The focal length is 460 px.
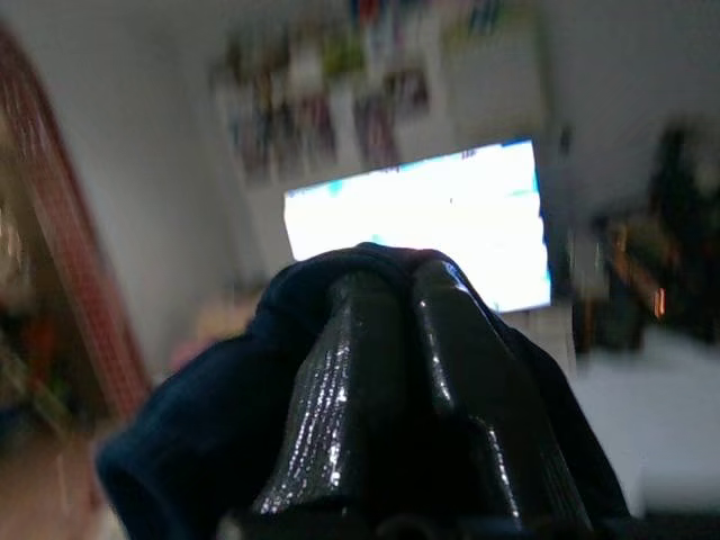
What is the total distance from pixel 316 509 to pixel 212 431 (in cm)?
3.0

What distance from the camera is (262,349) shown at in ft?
0.301

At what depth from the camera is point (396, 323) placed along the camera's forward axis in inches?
3.08

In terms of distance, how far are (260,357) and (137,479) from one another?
2.9 centimetres

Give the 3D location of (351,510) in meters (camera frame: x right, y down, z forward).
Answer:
(-0.001, 0.033, 0.061)

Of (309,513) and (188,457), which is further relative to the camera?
(188,457)

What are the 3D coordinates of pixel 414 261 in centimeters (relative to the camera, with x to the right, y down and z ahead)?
(1.2, -0.1, 10.2)

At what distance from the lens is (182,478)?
7.9 centimetres

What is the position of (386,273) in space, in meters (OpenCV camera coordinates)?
(0.005, 0.002, 0.092)

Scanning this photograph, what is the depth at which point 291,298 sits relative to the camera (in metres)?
0.094

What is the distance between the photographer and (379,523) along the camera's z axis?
62mm

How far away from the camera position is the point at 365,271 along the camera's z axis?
0.091 m

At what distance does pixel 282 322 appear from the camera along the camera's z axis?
93mm

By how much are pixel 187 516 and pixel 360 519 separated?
0.036 meters

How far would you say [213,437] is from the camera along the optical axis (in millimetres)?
82

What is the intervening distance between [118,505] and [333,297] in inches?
2.28

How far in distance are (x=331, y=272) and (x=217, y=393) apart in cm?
3.2

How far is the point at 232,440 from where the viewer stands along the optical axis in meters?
0.082
